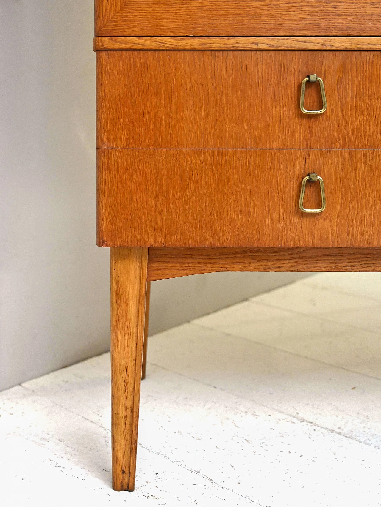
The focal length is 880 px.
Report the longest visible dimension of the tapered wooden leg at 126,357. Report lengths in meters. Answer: approximately 0.320 m
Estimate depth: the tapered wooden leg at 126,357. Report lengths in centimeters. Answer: approximately 116.5 cm
